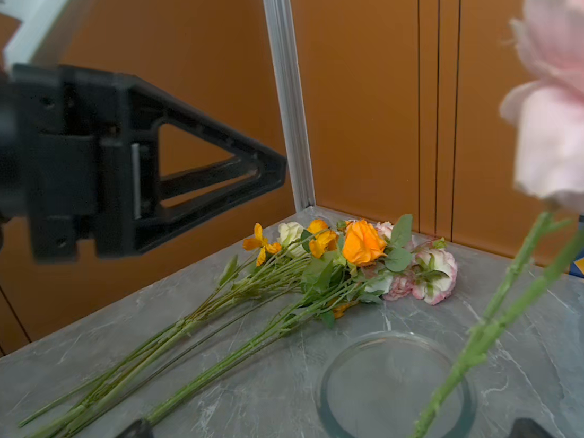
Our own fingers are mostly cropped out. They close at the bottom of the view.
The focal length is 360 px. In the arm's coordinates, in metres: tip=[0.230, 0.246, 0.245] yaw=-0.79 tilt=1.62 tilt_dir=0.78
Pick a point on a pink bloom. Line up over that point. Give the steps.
Pink bloom: pixel (434, 290)
Spot straight below the gripper: below the image
Error right in the image ≈ 0.128 m
Error up in the image ≈ 0.370 m
Image right, in the arm's axes = (cos(yaw), sin(yaw)) = (cos(-0.79), sin(-0.79)) = (0.704, -0.710)
Image up, in the arm's axes = (-sin(yaw), cos(yaw)) = (0.710, 0.704)
Move = error right × image right + error up × image up = 0.128 × (0.704, -0.710) + 0.370 × (0.710, 0.704) = (0.353, 0.170) m
Target = tip + move = (0.230, 0.246) + (0.353, 0.170) = (0.583, 0.416) m
Length of the move = √(0.353² + 0.170²) = 0.392 m
Lined up already (within 0.02 m)? 0.392 ≥ 0.02, so no
